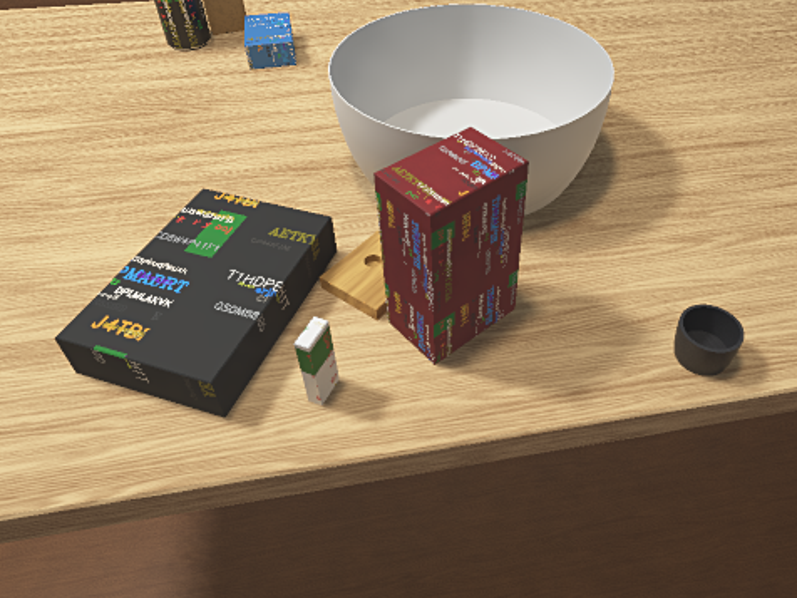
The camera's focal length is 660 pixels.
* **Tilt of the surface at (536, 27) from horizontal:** 88 degrees
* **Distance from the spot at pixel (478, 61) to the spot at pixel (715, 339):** 15 in
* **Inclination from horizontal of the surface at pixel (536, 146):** 88 degrees
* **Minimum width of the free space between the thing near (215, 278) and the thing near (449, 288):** 3 in
